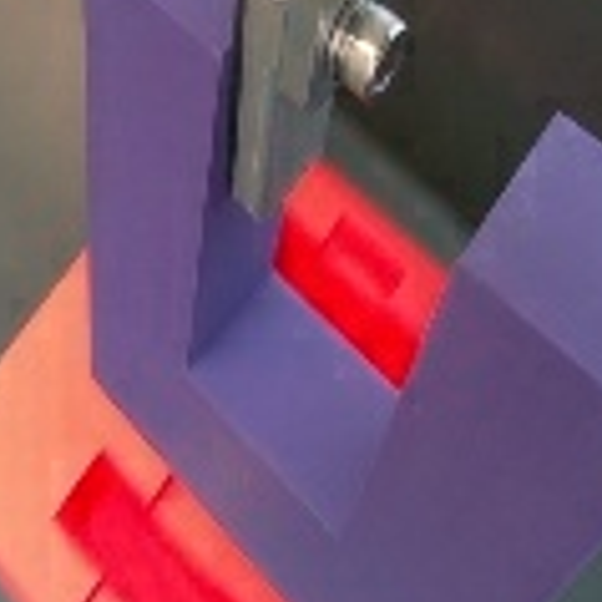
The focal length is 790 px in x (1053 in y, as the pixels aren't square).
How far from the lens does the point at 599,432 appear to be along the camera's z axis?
0.11 meters

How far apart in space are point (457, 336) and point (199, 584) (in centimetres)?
28.2

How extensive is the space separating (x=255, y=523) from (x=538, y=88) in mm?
308

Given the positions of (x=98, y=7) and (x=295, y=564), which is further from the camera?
(x=295, y=564)

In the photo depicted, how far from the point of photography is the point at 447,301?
11.6 centimetres

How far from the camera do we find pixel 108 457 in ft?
1.24

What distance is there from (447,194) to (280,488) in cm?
34.6

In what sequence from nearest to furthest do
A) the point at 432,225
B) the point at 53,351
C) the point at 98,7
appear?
the point at 98,7 → the point at 53,351 → the point at 432,225

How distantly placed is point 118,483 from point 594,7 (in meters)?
0.28

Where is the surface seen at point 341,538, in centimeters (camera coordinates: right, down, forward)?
(0.7, 3.6, 16.5)

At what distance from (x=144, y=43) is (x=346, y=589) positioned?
0.314 ft

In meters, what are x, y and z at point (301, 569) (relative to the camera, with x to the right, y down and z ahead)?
(-0.001, 0.045, 0.181)

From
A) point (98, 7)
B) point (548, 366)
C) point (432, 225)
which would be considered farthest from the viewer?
point (432, 225)

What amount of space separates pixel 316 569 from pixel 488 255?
8.3 cm

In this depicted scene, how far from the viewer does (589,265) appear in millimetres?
114

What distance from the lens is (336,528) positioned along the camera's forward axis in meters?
0.17

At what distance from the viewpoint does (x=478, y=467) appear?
128 mm

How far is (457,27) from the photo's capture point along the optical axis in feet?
1.46

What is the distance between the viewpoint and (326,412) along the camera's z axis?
176mm

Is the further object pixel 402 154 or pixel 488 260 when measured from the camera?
pixel 402 154

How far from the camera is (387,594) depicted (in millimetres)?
163

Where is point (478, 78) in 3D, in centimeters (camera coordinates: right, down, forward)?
(9.5, -9.2, 45.1)

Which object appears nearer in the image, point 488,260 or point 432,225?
point 488,260
